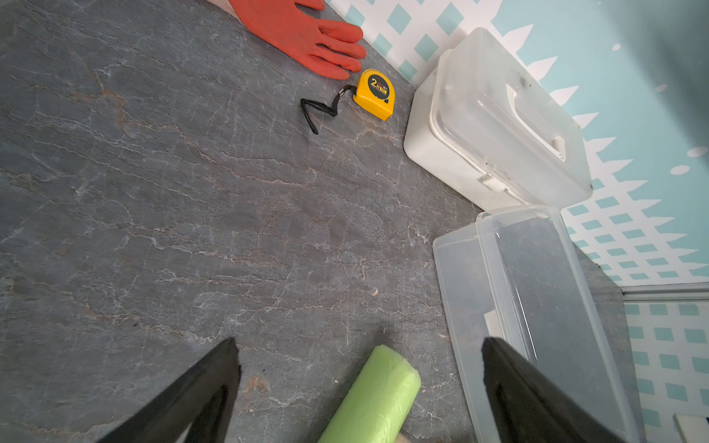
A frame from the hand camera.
Question: If you moved straight from the lens to each object at the same pace, which trip, to the yellow tape measure or the pale green roll, would be slower?
Answer: the yellow tape measure

Question: Leaving out the nearer of the pale green roll and the yellow tape measure to the camera, is the pale green roll the one left?
Answer: no

